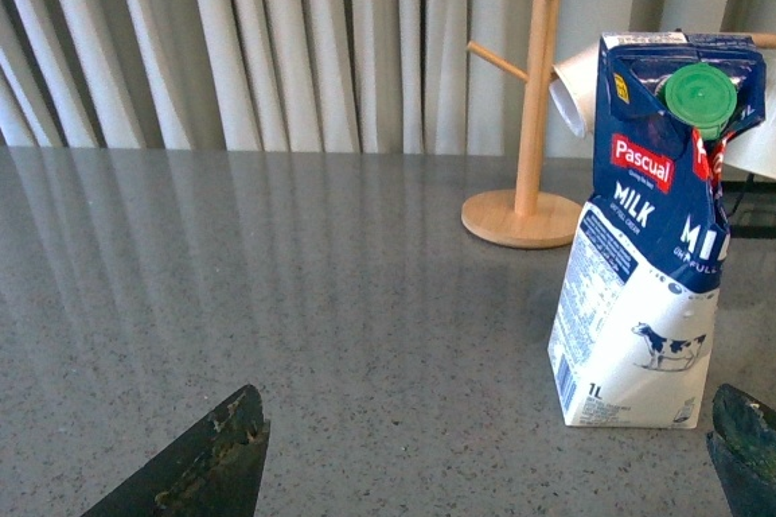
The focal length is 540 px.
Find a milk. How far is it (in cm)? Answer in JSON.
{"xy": [652, 240], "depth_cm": 24.3}
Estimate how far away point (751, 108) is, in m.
0.22
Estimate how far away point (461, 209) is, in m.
0.54
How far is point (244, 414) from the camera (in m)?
0.09
